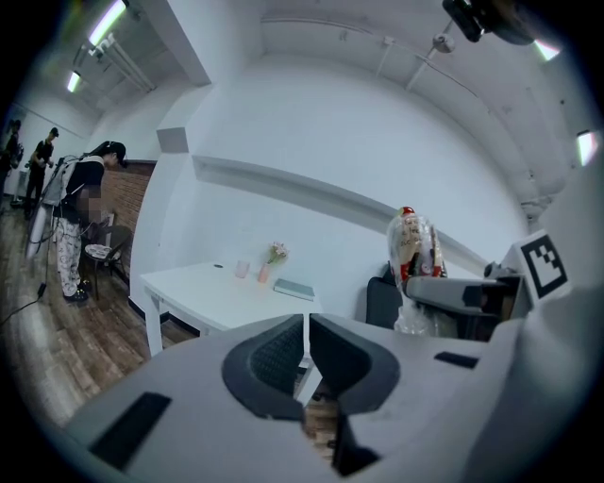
- depth of the spot at pixel 302,129
Answer in m. Use a full sentence.
- The camera is separated from the spot at pixel 302,129 by 0.86 meters.
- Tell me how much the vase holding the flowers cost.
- The photo can't show what the vase cost.
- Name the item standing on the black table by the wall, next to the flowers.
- The table is white, not black.
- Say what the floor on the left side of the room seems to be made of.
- It seems to be made of wood or wood-look planks.
